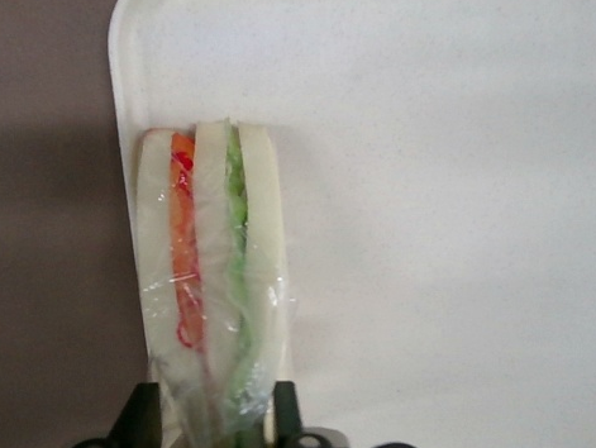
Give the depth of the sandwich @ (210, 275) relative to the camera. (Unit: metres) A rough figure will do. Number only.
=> 0.15
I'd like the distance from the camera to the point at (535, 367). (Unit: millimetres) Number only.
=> 251
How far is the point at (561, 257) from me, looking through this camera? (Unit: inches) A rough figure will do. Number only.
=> 9
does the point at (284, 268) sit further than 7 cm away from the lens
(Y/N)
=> Y.
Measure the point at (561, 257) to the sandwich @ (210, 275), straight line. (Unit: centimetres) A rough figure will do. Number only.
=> 17
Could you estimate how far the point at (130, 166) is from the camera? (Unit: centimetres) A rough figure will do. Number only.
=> 20
